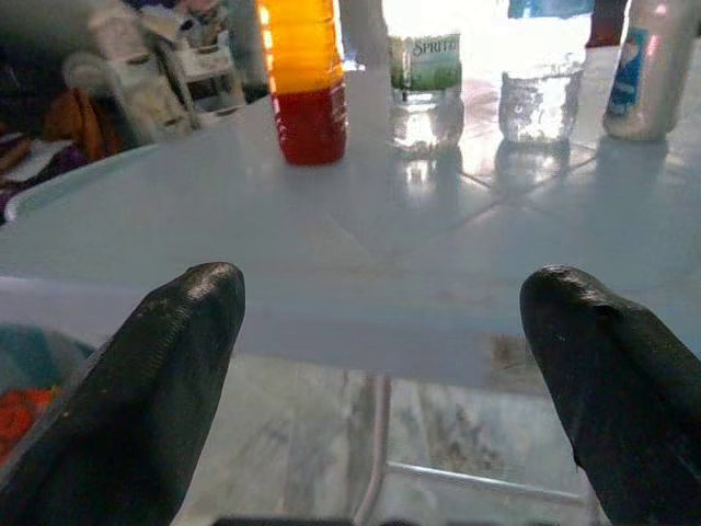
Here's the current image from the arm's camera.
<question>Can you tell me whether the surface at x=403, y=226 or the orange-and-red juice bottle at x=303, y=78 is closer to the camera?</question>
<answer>The surface at x=403, y=226.</answer>
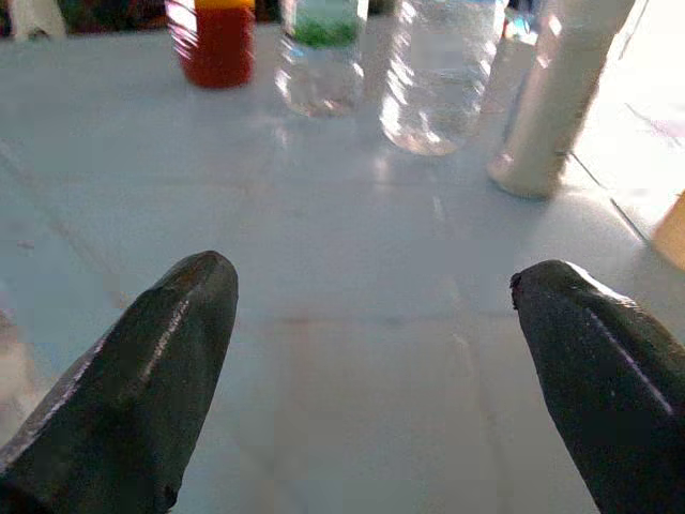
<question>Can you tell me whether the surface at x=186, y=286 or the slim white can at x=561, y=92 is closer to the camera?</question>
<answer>The surface at x=186, y=286.</answer>
